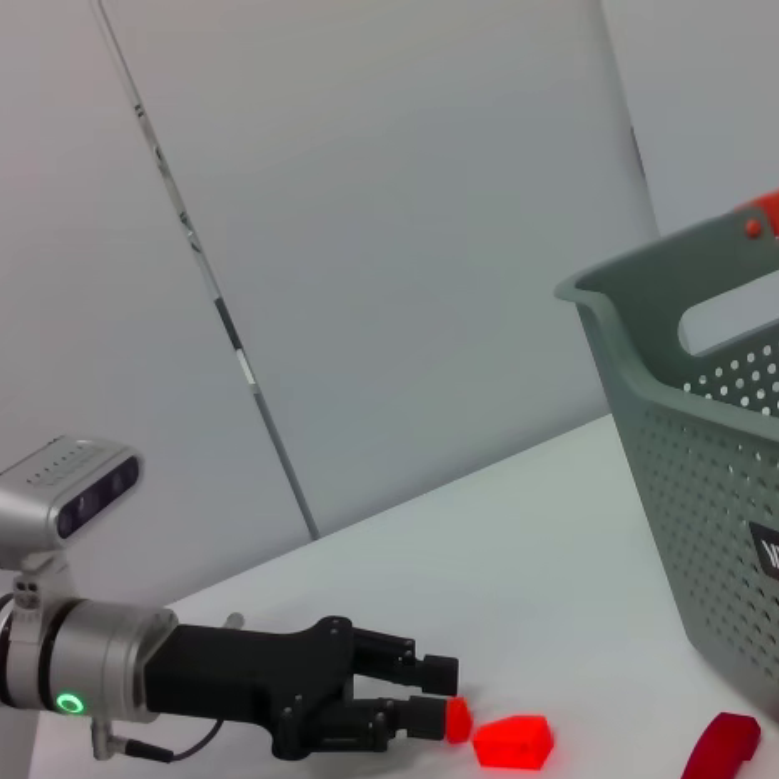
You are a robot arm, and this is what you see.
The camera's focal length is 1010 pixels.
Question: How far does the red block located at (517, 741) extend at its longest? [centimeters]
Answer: 3.8 centimetres

